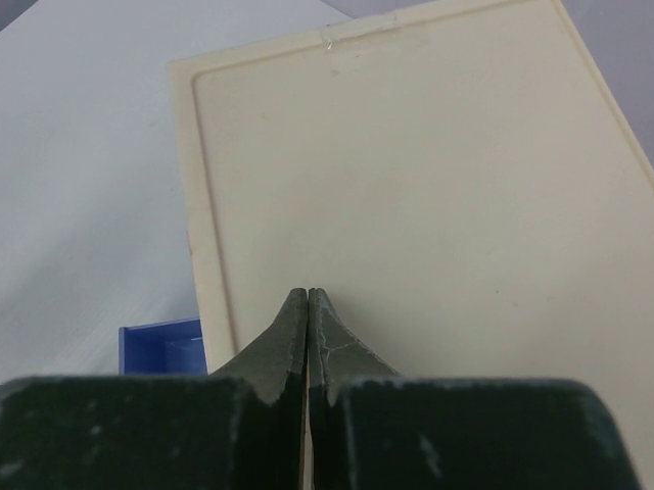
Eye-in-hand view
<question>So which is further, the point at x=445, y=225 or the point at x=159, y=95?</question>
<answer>the point at x=159, y=95</answer>
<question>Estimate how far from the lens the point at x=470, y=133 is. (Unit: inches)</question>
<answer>6.7 inches</answer>
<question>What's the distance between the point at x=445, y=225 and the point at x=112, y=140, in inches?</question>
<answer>16.1 inches</answer>
